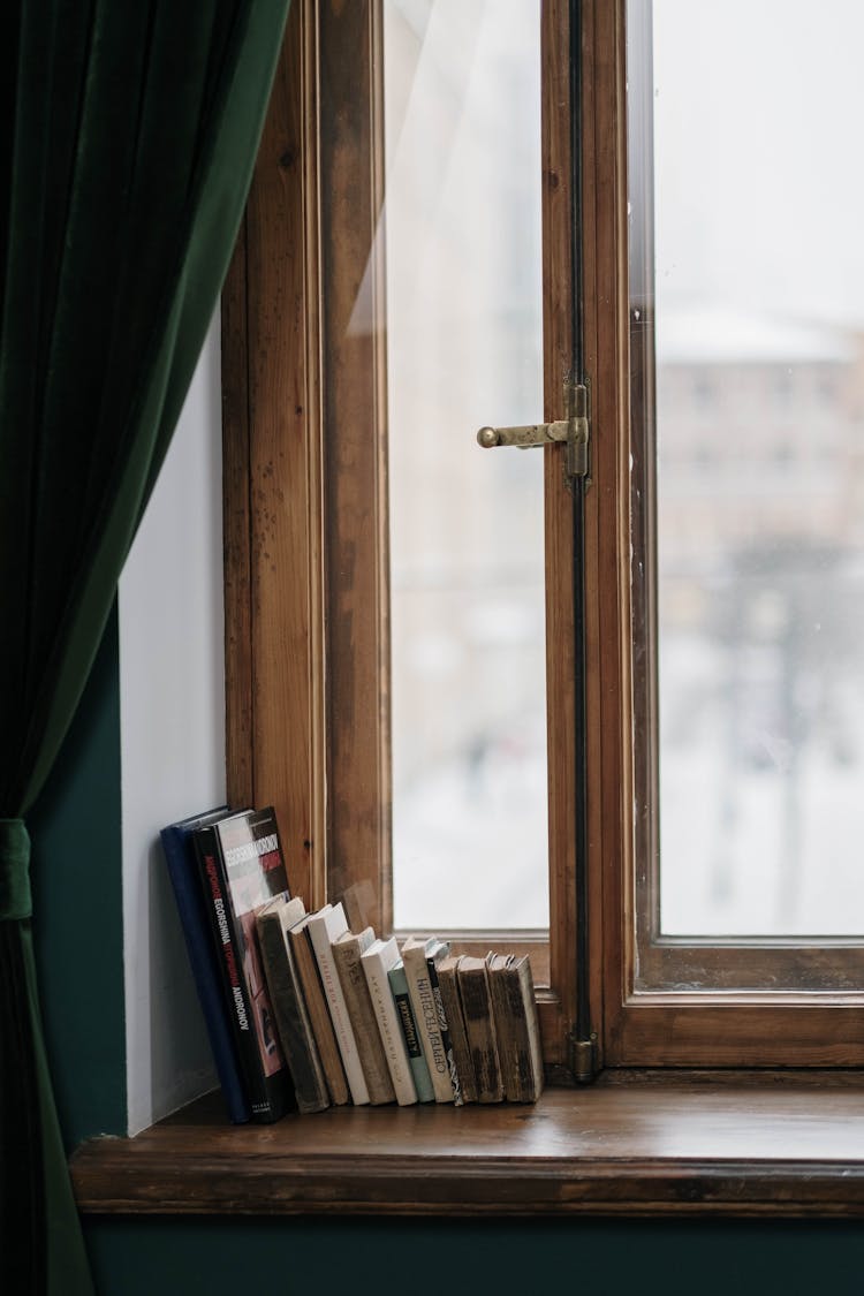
From the row of books at pixel (336, 991), how far is the window latch at pixel (551, 432)? Use a full sentence.
In the real scene, the row of books at pixel (336, 991) and the window latch at pixel (551, 432) are separated by 1.6 feet, point to point.

For a 0.6 feet opening, is the window latch narrow enough?
Yes.

Among the navy blue book at pixel (204, 954) and the white book spine at pixel (334, 997), which one is larger lengthwise? Use a full sentence.
Of the two objects, the navy blue book at pixel (204, 954) and the white book spine at pixel (334, 997), the larger is the navy blue book.

Tell me the actual length of the hardcover book at pixel (235, 937). Use a full sentence.
The true length of the hardcover book at pixel (235, 937), not its pixel size, is 0.8 feet.

